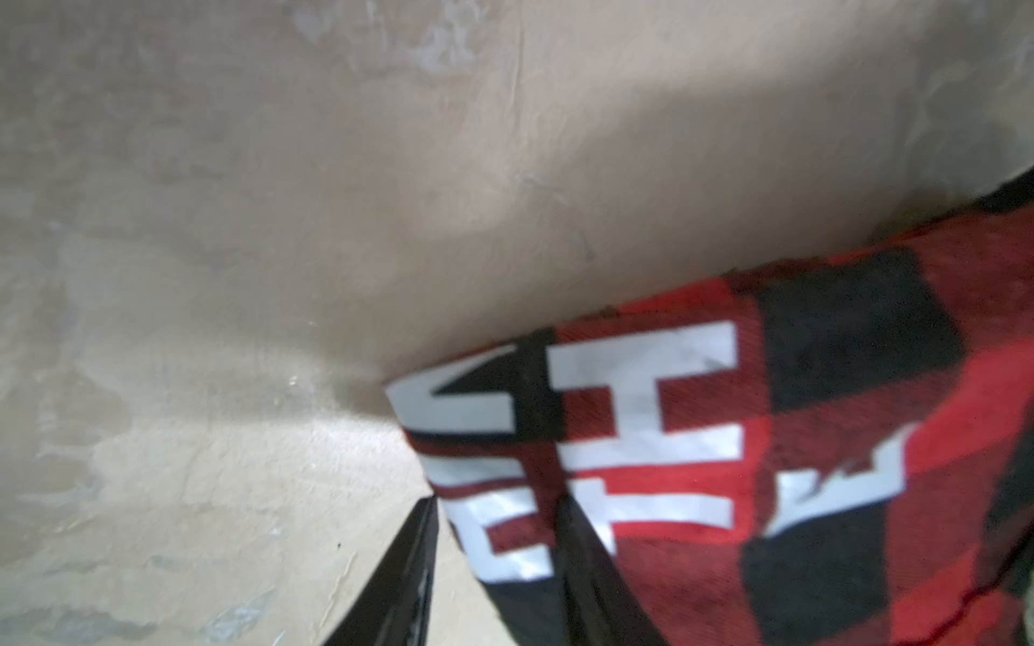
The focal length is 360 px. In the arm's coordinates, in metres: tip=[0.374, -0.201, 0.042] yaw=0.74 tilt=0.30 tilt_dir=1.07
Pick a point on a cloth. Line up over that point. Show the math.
Cloth: at (781, 425)
Going straight down, the gripper lands at: (489, 507)
Offset right in the picture ≈ 0.078 m
Offset up in the picture ≈ 0.020 m
Picture right, in the arm's axes = (cos(yaw), sin(yaw)) = (cos(0.74), sin(0.74)) = (0.738, 0.674)
Picture up, in the arm's axes = (-sin(yaw), cos(yaw)) = (-0.674, 0.738)
Move = offset right × picture right + offset up × picture up = 0.078 × (0.738, 0.674) + 0.020 × (-0.674, 0.738) = (0.044, 0.067) m
Goal = tip + move = (0.374, -0.201) + (0.044, 0.067) = (0.418, -0.134) m
Distance to move = √(0.044² + 0.067²) = 0.080 m
Lined up already (within 0.02 m)? 0.080 ≥ 0.02, so no
